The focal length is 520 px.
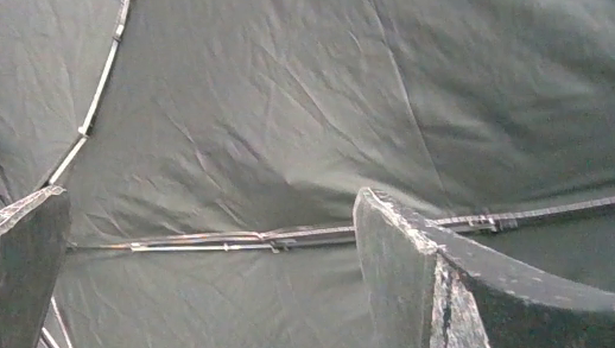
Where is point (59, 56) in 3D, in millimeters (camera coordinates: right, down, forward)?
(-209, -99, 406)

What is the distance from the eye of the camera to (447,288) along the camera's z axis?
93 millimetres

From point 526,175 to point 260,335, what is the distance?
0.616 ft

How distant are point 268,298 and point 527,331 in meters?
0.274

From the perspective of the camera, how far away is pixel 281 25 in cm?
30.0

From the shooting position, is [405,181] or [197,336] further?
[197,336]

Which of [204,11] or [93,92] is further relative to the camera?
[93,92]

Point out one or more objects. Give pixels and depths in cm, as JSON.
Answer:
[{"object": "rib", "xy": [207, 248], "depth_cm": 35.2}]

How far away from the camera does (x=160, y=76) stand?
0.365 metres

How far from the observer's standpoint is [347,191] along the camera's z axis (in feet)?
0.946

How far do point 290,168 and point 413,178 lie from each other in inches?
2.94

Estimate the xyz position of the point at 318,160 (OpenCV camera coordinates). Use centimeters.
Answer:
(0.5, -0.8, 29.5)

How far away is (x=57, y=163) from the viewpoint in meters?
0.411

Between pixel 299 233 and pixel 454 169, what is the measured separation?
0.343ft

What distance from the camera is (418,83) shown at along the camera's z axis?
24.9 centimetres

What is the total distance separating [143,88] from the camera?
0.374 metres

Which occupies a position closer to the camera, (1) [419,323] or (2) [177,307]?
(1) [419,323]

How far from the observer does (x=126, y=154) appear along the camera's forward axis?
38.3 cm
